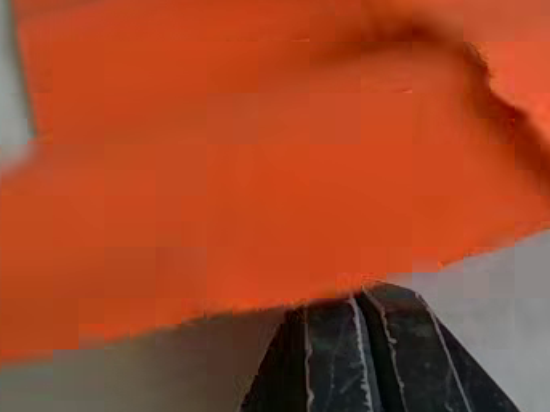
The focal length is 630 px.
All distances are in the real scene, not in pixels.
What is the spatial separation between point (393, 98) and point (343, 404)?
0.198 feet

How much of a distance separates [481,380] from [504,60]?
0.205 feet

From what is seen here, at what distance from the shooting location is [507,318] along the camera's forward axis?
0.099 metres

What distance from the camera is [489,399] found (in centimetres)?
6.4

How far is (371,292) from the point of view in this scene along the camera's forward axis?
0.257ft

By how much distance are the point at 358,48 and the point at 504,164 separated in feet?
0.159

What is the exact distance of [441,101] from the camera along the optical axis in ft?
0.339

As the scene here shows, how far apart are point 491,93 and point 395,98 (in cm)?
1.6

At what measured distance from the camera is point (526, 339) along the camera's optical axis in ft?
0.320

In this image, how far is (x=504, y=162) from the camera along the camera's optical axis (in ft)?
0.314

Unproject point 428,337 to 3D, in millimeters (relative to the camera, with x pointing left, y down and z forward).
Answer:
(-18, 15, 71)

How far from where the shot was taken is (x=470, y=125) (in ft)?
0.326

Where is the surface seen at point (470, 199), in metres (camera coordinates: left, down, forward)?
(-0.029, -0.001, 0.092)

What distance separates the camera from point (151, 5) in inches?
5.76

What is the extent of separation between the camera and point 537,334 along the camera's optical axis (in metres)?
0.098

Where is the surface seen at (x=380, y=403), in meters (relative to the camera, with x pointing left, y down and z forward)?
(-0.011, 0.021, 0.065)
